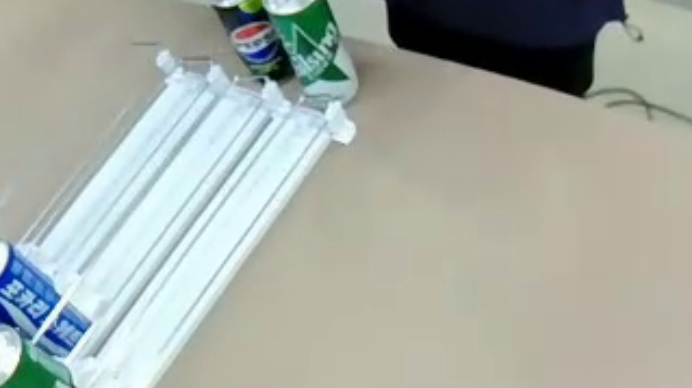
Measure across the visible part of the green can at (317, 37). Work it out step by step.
Actual size ≈ 5.0 cm
Edges: (287, 51), (339, 28)
Size in pixels = sqrt((339 - 287)^2 + (51 - 28)^2) = 57 px
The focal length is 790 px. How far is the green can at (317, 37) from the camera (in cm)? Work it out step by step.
Distance from the camera = focal length * actual size / size in pixels = 790 * 5.0 / 57 = 69.3 cm
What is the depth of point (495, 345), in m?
0.565
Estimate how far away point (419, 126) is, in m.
0.686
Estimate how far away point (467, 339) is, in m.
0.576
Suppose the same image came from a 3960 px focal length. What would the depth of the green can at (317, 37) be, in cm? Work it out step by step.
Distance from the camera = focal length * actual size / size in pixels = 3960 * 5.0 / 57 = 347.4 cm
